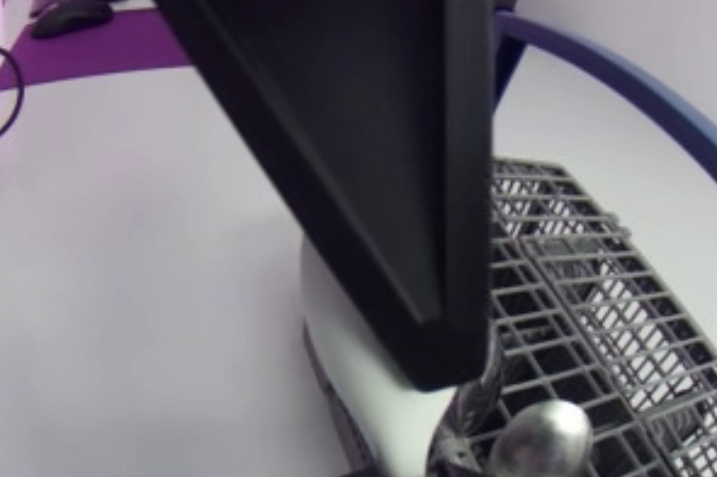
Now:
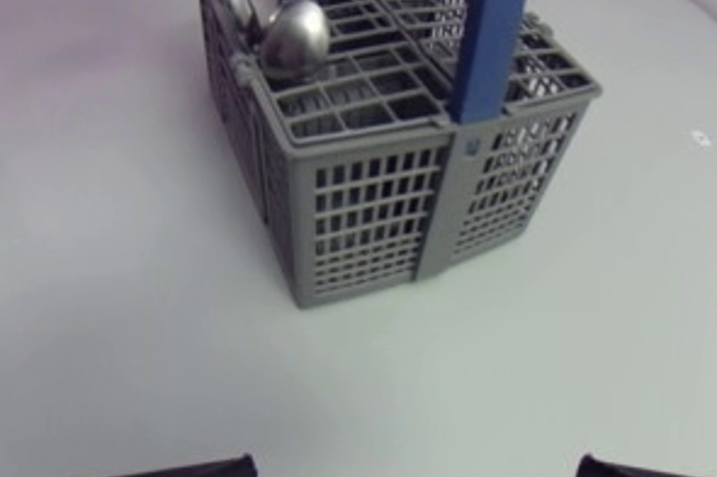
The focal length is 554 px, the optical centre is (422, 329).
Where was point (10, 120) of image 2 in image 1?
[46, 300]
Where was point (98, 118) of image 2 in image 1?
[162, 335]
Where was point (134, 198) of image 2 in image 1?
[218, 476]
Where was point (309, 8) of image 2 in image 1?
[574, 403]
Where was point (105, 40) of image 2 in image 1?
[167, 211]
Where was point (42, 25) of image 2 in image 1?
[89, 162]
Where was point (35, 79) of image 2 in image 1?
[78, 244]
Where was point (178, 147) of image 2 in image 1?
[270, 409]
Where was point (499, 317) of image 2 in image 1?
out of view
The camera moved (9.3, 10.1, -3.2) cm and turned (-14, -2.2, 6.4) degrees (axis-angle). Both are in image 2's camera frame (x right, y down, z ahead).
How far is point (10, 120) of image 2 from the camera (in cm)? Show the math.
In image 1: (46, 300)
Lens distortion: too large to triangulate
Estimated depth ≈ 32.7 cm
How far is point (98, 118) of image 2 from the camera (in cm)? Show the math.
In image 1: (162, 335)
Lens distortion: too large to triangulate
Estimated depth ≈ 33.7 cm
